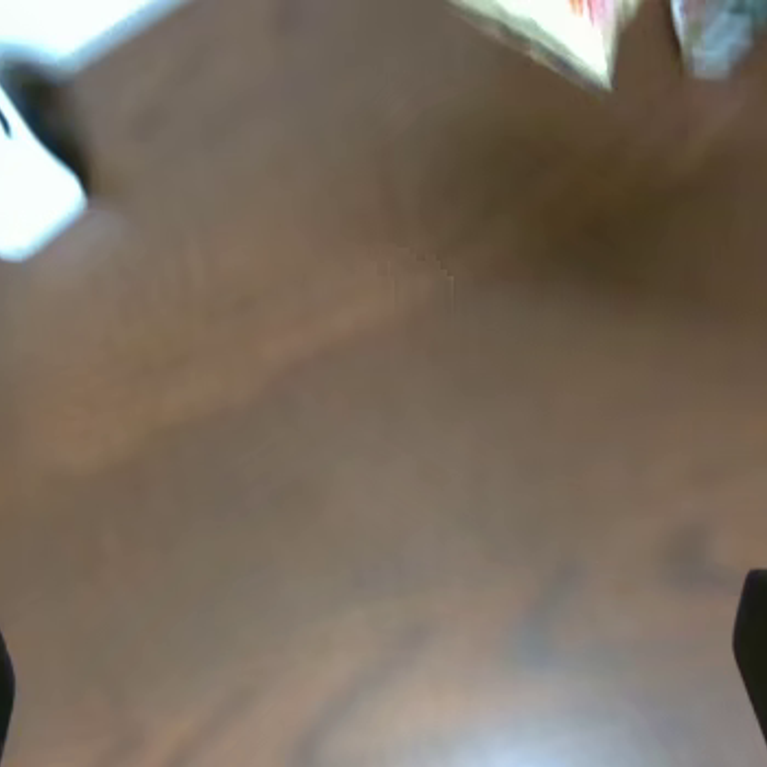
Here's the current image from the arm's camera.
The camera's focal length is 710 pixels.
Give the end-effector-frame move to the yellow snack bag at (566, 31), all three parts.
About 12.0 cm right, 9.1 cm up and 37.7 cm forward.

